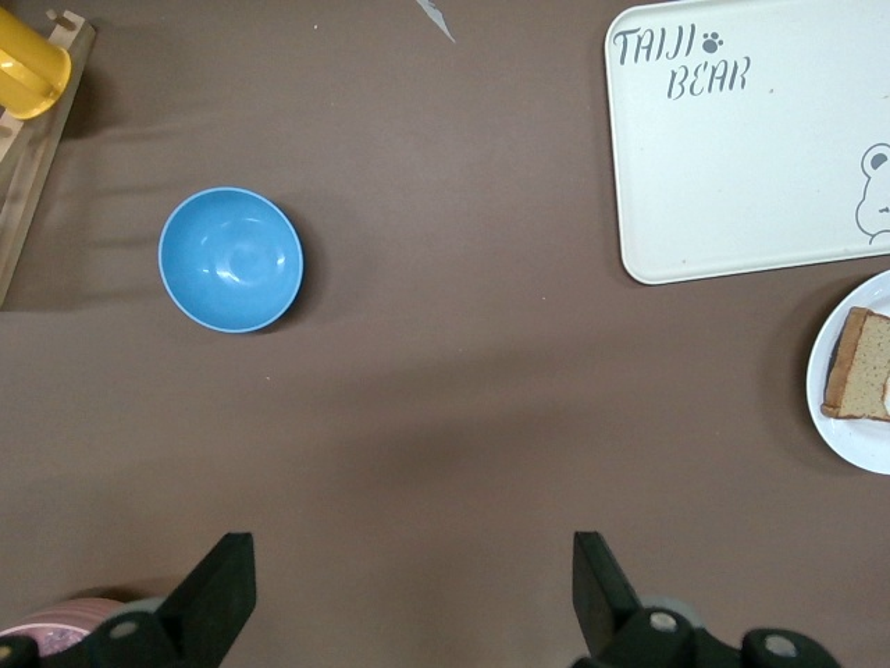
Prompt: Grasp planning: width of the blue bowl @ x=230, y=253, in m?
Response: 0.130 meters

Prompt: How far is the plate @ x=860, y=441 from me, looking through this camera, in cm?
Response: 56.8 centimeters

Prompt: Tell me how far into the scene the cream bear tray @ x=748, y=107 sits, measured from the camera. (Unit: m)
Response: 0.528 meters

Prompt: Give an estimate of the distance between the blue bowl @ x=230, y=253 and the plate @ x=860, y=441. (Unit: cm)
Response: 68.4 centimeters

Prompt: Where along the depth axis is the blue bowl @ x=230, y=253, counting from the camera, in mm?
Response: 535 millimeters

